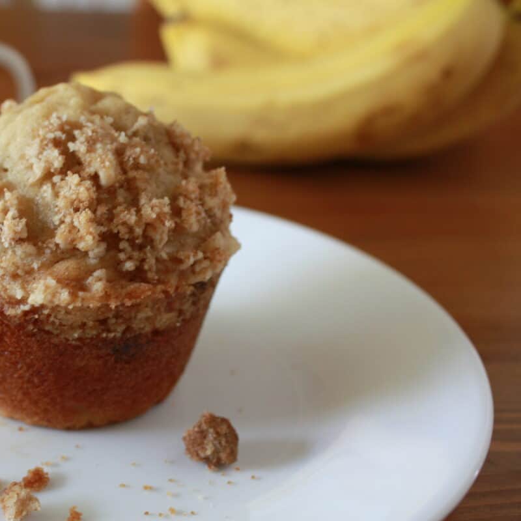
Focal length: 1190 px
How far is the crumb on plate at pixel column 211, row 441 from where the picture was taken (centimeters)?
29.6 centimeters
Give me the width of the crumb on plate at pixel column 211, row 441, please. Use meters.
0.012 meters
